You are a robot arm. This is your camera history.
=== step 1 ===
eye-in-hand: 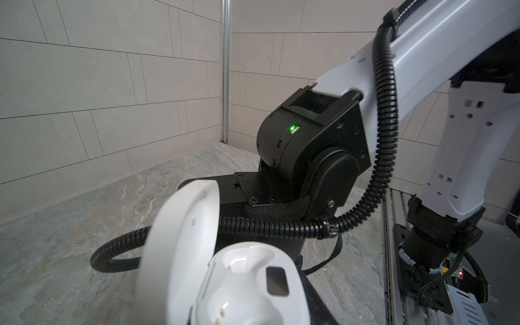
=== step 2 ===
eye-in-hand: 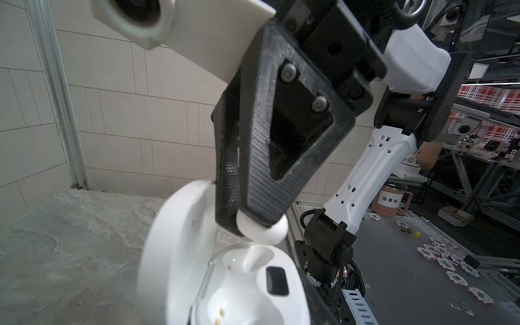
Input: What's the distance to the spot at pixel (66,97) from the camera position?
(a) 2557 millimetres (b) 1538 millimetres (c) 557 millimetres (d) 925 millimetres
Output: (c) 557 millimetres
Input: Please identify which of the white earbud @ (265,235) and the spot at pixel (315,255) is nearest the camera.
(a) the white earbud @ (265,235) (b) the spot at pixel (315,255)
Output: (a) the white earbud @ (265,235)
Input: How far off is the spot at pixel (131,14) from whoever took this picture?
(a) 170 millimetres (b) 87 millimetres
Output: (b) 87 millimetres
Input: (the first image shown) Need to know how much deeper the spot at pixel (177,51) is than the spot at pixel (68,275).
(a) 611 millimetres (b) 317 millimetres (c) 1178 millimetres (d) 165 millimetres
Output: (b) 317 millimetres
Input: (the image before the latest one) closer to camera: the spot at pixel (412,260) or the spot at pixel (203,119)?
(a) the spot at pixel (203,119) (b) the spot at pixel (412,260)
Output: (b) the spot at pixel (412,260)
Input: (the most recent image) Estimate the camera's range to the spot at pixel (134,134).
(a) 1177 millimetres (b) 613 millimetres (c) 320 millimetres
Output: (b) 613 millimetres
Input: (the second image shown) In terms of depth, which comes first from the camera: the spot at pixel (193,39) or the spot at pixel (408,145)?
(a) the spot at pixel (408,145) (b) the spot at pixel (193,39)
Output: (b) the spot at pixel (193,39)
